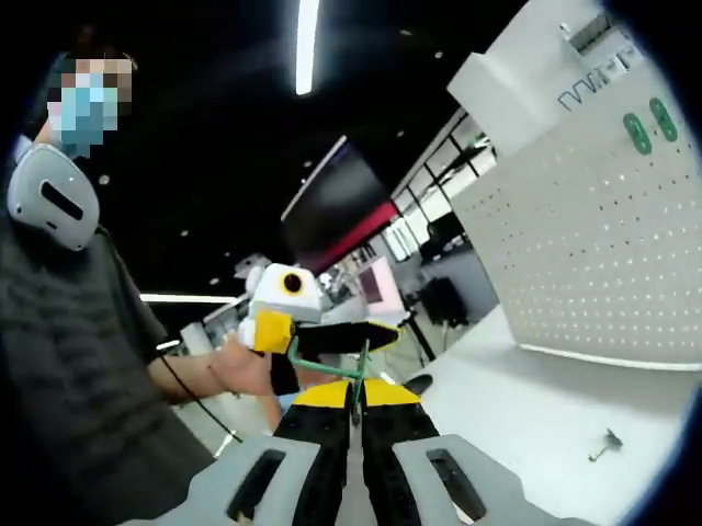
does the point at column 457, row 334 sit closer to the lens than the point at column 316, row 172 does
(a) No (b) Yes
a

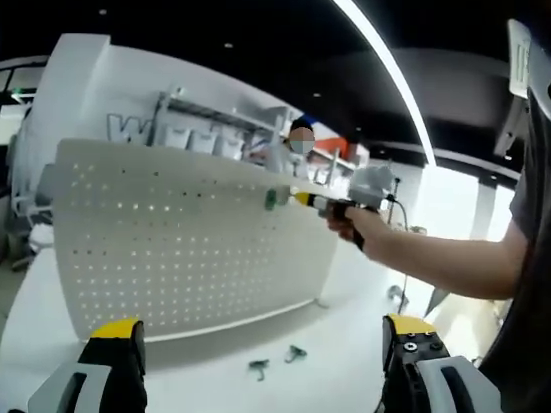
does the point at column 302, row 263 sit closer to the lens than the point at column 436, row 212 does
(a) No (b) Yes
b

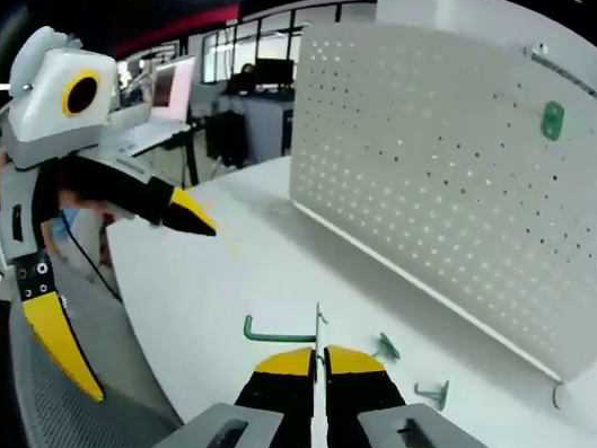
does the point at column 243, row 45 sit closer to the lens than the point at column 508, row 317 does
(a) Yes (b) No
b

